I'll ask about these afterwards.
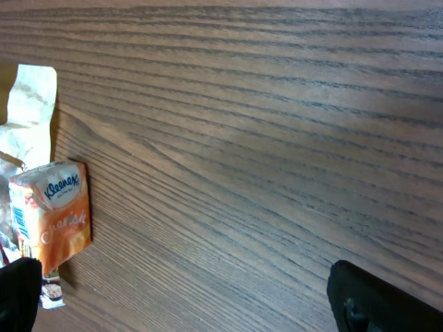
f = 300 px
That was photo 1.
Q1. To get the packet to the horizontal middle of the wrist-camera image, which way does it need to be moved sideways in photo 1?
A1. right

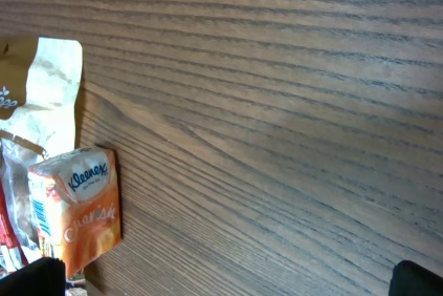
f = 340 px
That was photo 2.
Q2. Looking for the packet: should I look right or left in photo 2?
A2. left

